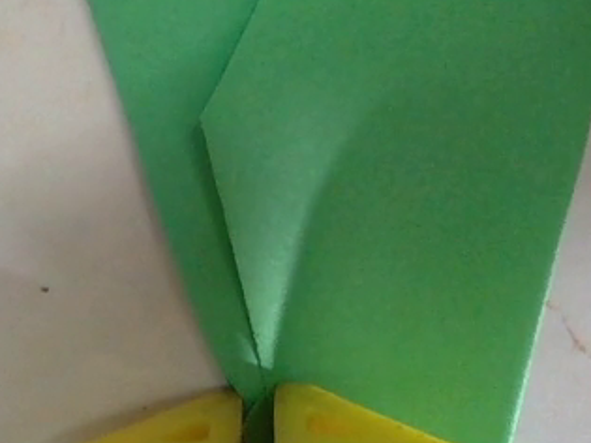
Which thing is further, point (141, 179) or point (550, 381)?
point (550, 381)

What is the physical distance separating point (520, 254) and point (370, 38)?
3.5 centimetres

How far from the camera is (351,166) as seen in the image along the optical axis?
3.22 inches

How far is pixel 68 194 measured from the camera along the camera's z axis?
7.5cm

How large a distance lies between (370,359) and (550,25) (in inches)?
1.75

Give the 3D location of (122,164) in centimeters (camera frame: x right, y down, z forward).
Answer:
(-1.8, -0.6, 7.5)

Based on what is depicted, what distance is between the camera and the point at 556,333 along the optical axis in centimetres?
10.3

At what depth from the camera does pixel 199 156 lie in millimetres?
76

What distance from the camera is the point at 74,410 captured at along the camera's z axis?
0.08m

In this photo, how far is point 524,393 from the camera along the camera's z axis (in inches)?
4.14

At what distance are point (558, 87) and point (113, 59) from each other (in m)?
0.05

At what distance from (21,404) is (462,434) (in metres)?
0.06

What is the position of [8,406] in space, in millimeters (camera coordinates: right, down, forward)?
(-32, 20, 82)

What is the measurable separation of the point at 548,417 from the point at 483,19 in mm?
59

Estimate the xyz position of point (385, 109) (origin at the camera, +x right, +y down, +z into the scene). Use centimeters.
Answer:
(1.0, -1.2, 8.1)

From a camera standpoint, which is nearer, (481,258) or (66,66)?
(66,66)

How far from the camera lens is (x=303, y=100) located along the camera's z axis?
0.252ft

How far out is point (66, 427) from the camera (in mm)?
85

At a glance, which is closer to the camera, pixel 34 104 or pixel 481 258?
pixel 34 104

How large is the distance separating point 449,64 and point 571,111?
1.8cm

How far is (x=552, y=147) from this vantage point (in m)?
0.09
